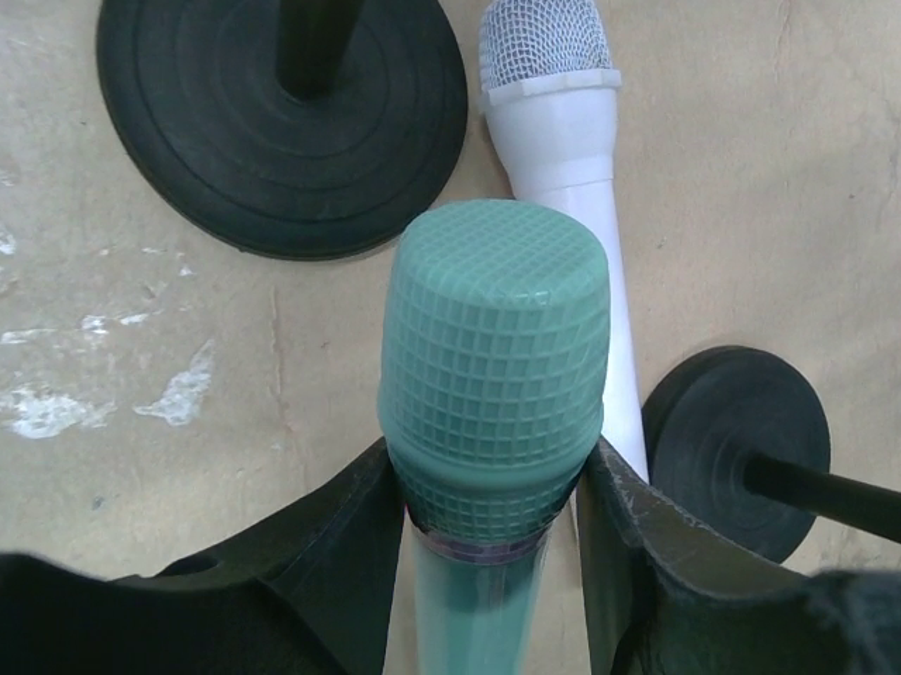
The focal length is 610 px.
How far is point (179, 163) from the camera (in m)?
0.17
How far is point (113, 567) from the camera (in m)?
0.19
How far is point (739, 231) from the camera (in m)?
0.28
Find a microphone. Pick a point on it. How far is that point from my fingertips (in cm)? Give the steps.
Where the fingertips would meet: at (495, 445), depth ≈ 14.8 cm
Microphone: at (494, 331), depth ≈ 9.5 cm
Ahead = object depth - fingertip depth = 9.5 - 14.8 = -5.3 cm
Right of the fingertips ≈ 0.3 cm
Down from the fingertips ≈ -2.7 cm
Distance = sqrt(ahead^2 + right^2 + down^2) = sqrt((-5.3)^2 + 0.3^2 + (-2.7)^2) = 6.0 cm
